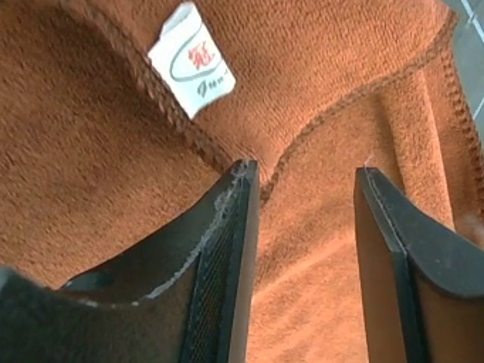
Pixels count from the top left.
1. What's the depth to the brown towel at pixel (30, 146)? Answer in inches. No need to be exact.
5 in
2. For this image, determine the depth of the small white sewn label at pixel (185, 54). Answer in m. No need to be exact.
0.13 m
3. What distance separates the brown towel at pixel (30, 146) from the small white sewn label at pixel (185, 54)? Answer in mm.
40 mm
